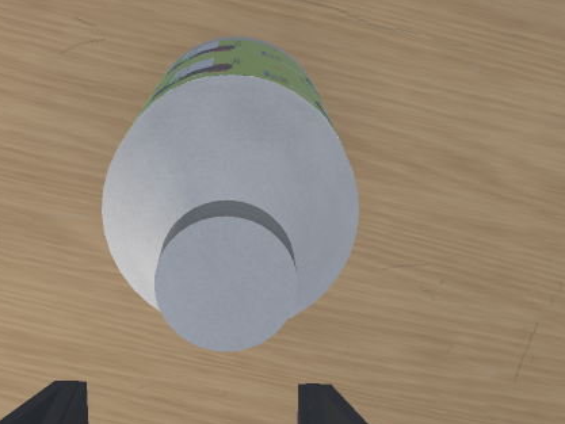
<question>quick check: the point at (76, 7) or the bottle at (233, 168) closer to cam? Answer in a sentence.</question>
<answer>Comparing the point at (76, 7) and the bottle at (233, 168), the smaller distance from the camera belongs to the bottle at (233, 168).</answer>
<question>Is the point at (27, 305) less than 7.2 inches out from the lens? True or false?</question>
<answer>False.</answer>
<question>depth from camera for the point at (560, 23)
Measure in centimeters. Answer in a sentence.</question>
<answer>From the viewpoint of this photo, the point at (560, 23) is 38 centimeters away.</answer>
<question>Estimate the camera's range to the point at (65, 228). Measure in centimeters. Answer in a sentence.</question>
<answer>In this image, the depth of the point at (65, 228) is roughly 39 centimeters.</answer>
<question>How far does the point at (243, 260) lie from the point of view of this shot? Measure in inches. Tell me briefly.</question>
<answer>The depth of the point at (243, 260) is 8 inches.</answer>
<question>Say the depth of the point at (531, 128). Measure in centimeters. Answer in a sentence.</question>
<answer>The camera sees the point at (531, 128) at a depth of 39 centimeters.</answer>
